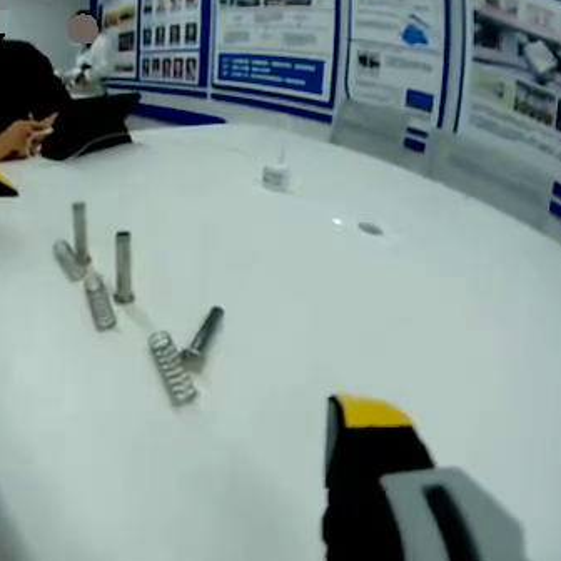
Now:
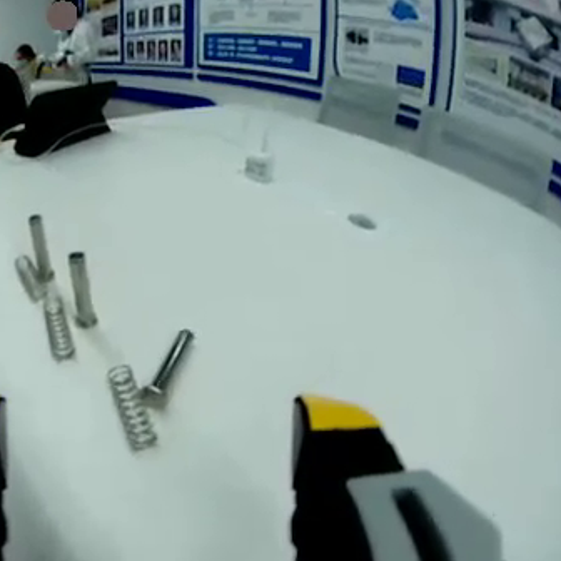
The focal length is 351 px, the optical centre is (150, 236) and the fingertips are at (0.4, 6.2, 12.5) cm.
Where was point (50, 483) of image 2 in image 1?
[87, 444]
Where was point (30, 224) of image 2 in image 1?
[73, 211]
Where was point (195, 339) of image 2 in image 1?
[224, 316]
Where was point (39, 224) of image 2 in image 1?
[82, 211]
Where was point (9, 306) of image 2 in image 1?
[48, 284]
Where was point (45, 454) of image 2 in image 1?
[85, 415]
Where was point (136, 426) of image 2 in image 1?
[176, 385]
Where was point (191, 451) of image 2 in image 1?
[223, 417]
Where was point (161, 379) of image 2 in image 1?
[197, 345]
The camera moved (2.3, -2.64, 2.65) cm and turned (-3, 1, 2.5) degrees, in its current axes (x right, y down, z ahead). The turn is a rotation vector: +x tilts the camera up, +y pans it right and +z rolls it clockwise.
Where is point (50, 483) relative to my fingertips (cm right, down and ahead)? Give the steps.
Same point in image 1: (87, 444)
Lens distortion: too large to triangulate
Estimated depth ≈ 14.0 cm
Right of the camera ≈ -5.0 cm
Down from the camera ≈ 12.5 cm
From the fingertips = (right, down, depth) - fingertips = (-5.0, 12.5, 14.0) - (0.4, 6.2, 12.5) = (-5.4, 6.3, 1.5) cm
Between the fingers? no
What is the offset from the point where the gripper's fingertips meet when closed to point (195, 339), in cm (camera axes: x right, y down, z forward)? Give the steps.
Same point in image 1: (224, 316)
Lens distortion: small
With the camera's turn undone = (224, 316) rotated by (3, -1, -2.5) degrees = (220, 294)
Shift in y = 294 - 339 = -45 px
Pixels from centre = 294 - 236 = 58 px
Depth = (focal length · move down - pixels from centre · move ahead) / shift = (351 · (-2.64) - 58 · 2.65) / (-45) = (-926.64 - 153.7) / (-45) = -1080.34 / (-45) = 24.0 cm
Right of the camera ≈ 3.1 cm
Down from the camera ≈ 7.3 cm
From the fingertips = (right, down, depth) - fingertips = (3.1, 7.3, 24.0) - (0.4, 6.2, 12.5) = (2.7, 1.1, 11.5) cm
Between the fingers? no
